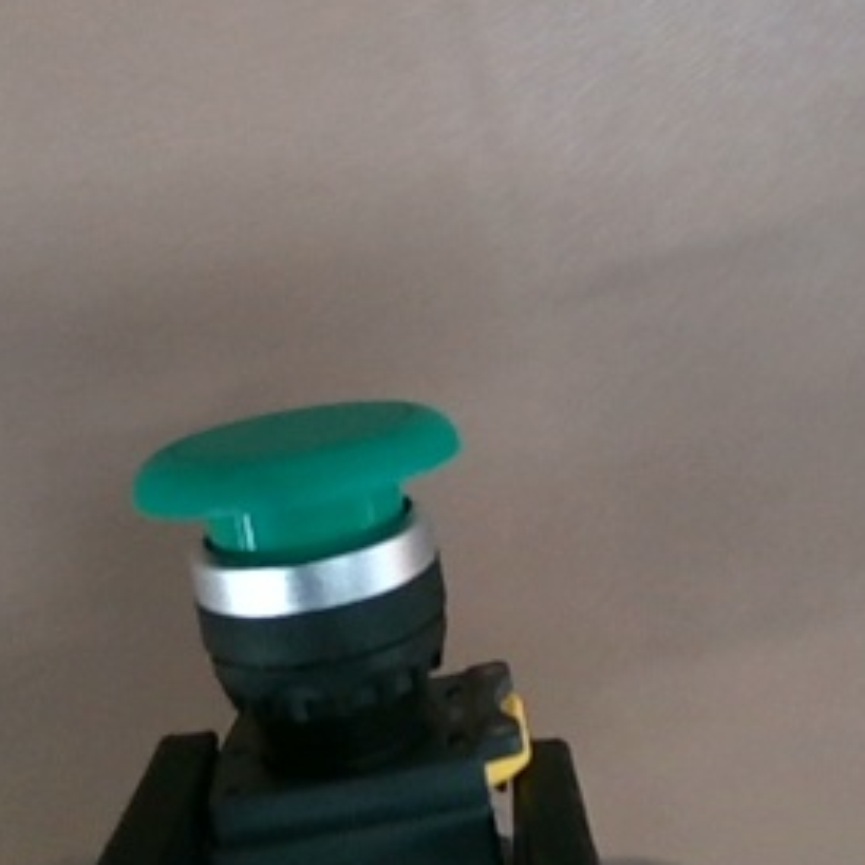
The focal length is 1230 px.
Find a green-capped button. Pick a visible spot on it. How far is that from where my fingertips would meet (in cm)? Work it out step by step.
Where the fingertips would meet: at (363, 800), depth: about 16.4 cm
Green-capped button: at (286, 489), depth: about 13.7 cm
Ahead = object depth - fingertip depth = 13.7 - 16.4 = -2.7 cm
Right of the fingertips: about -0.7 cm
Down from the fingertips: about -4.5 cm
Straight-line distance = sqrt(ahead^2 + right^2 + down^2) = sqrt((-2.7)^2 + (-0.7)^2 + (-4.5)^2) = 5.3 cm
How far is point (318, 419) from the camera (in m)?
0.16
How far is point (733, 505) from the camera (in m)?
0.24
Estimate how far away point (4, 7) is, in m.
0.22
